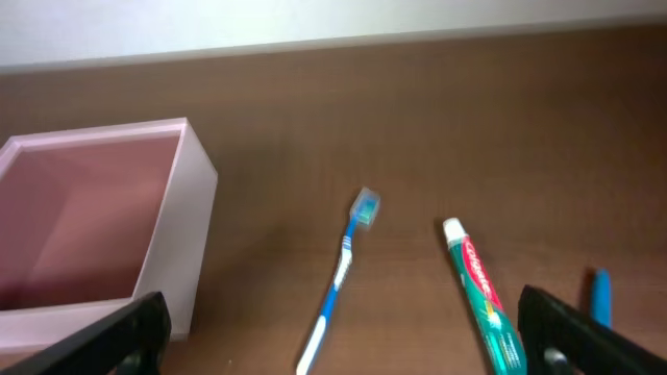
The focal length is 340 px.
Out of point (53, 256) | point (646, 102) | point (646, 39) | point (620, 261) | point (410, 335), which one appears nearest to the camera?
point (410, 335)

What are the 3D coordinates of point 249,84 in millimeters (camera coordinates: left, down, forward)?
(130, -163, 541)

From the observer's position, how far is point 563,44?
53.3cm

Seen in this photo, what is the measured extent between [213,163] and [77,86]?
0.351 m

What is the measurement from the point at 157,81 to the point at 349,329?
51.3 centimetres

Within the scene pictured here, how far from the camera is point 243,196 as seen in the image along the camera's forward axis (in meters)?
0.400

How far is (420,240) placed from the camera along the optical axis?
34.4 centimetres

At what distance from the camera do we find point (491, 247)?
0.333 metres

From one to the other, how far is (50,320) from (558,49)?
2.318 feet

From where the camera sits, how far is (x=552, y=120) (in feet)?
1.419

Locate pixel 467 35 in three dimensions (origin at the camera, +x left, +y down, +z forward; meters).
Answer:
(-0.234, -0.257, 0.574)

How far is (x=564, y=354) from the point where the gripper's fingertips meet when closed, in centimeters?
5.5

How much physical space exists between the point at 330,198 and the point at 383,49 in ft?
1.043

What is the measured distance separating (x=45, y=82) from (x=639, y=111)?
92.6 cm

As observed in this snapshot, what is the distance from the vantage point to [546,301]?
0.254ft

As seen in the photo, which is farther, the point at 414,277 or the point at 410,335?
the point at 414,277

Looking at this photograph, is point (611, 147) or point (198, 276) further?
point (611, 147)

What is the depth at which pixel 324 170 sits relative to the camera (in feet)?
1.360

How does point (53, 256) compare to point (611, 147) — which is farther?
point (611, 147)

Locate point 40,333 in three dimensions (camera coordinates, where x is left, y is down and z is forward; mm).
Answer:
(240, 122, 278)

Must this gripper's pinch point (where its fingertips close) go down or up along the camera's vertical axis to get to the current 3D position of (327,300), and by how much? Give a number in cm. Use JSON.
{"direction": "down", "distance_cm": 6.9}

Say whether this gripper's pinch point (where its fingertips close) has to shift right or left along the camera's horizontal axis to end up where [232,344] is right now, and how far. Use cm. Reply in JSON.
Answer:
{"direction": "left", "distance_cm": 8.6}

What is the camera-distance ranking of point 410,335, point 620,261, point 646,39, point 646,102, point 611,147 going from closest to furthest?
point 410,335
point 620,261
point 611,147
point 646,102
point 646,39

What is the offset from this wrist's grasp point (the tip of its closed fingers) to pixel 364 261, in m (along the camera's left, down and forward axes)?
(-0.034, 0.040, 0.240)

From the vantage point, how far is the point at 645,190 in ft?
1.168

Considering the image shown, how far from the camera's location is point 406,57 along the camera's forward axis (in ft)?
1.797

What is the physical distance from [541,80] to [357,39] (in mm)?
299
